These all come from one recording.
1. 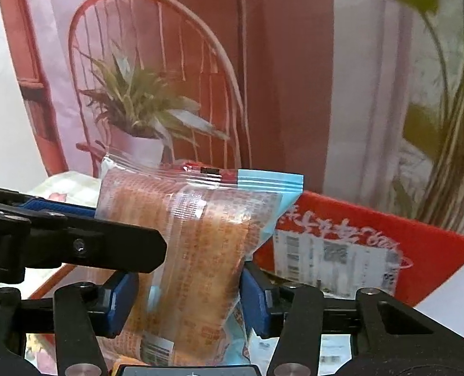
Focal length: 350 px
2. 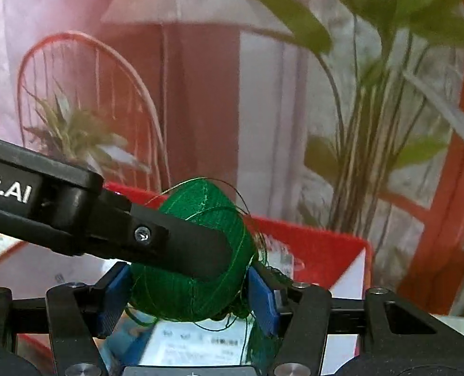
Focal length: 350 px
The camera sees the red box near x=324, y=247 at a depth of 337 mm.
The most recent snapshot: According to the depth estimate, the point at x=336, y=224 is 503 mm from the camera.
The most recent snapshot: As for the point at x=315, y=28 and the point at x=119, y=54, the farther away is the point at x=119, y=54.
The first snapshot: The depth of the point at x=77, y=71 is 618 mm.
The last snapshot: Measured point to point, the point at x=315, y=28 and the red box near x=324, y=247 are 251 mm apart.
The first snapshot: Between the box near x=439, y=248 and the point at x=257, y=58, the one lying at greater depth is the point at x=257, y=58.
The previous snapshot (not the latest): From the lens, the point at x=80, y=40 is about 566 mm away.
